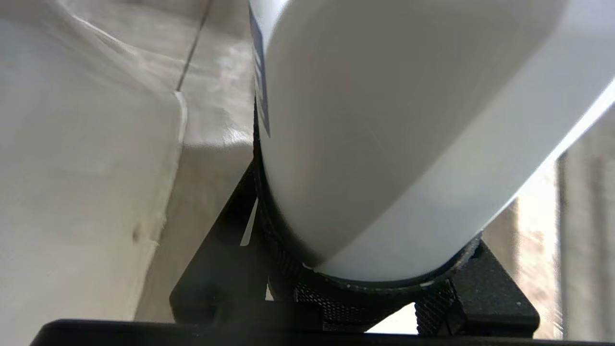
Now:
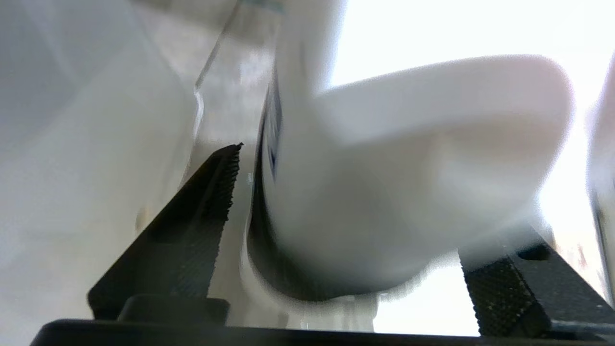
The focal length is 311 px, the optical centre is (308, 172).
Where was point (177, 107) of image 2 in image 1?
[161, 112]
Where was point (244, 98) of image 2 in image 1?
[226, 96]
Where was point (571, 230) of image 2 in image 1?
[534, 217]
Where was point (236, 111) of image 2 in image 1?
[219, 111]
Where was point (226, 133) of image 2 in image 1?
[212, 134]
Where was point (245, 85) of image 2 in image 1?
[226, 81]
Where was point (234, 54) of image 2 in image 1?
[213, 49]
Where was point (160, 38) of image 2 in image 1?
[137, 38]
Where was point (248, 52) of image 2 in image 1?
[227, 45]
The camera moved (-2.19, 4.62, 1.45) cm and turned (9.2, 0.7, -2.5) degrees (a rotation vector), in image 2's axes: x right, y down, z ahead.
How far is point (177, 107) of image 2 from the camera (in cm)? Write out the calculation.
In image 1: (161, 112)
Lens distortion: small
Without the rotation = (161, 112) rotated by (-9.2, -0.7, 2.5) degrees = (161, 156)
Parallax in y = 156 − 107 = 49 px
Pixels from centre = 156 − 172 = -16 px
Depth = (focal length × move down − pixels from centre × move ahead) / parallax = (311 × 4.62 − (-16) × 1.45) / 49 = (1436.82 − (-23.2)) / 49 = 1460.02 / 49 = 29.8 cm
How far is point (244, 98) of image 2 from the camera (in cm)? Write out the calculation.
In image 1: (226, 96)
Lens distortion: small
Without the rotation = (226, 96) rotated by (-9.2, -0.7, 2.5) degrees = (226, 144)
Parallax in y = 144 − 98 = 46 px
Pixels from centre = 144 − 172 = -28 px
Depth = (focal length × move down − pixels from centre × move ahead) / parallax = (311 × 4.62 − (-28) × 1.45) / 46 = (1436.82 − (-40.6)) / 46 = 1477.42 / 46 = 32.1 cm
